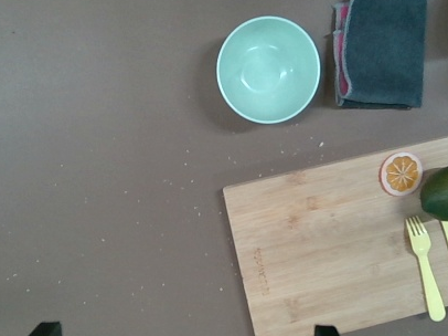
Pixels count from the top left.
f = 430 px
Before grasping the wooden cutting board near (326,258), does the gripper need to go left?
no

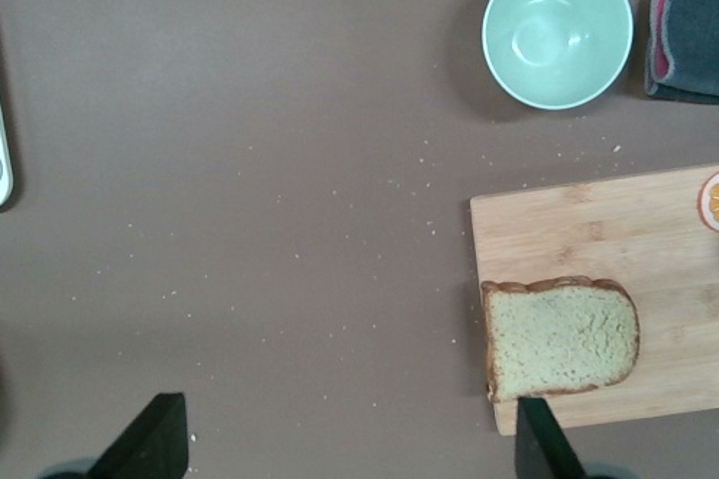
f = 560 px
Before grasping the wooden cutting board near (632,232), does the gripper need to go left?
no

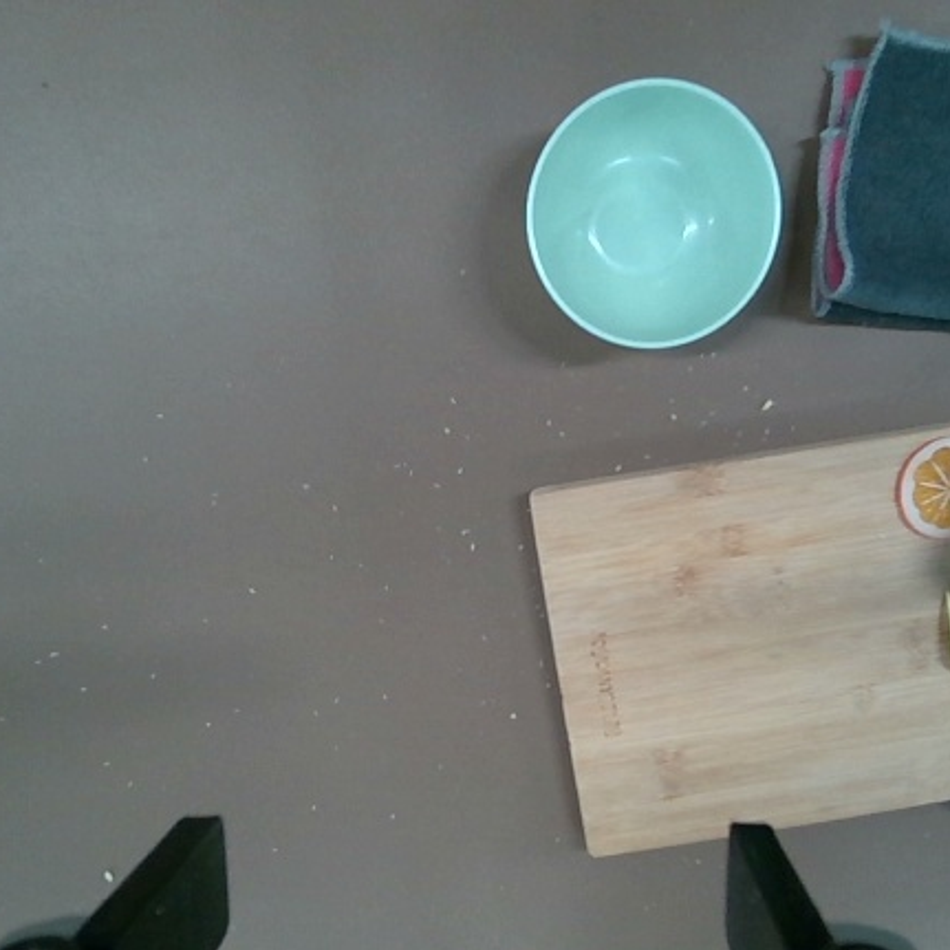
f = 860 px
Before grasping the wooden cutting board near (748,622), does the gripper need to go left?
no

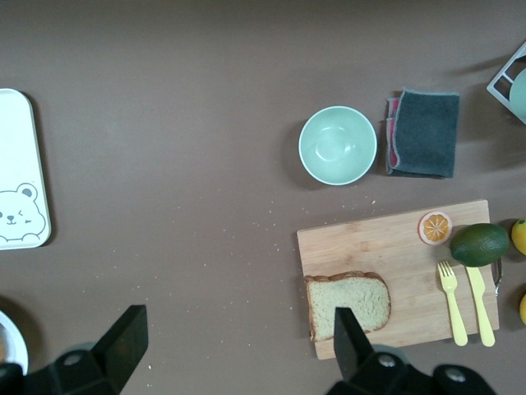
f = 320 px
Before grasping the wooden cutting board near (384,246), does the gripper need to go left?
no

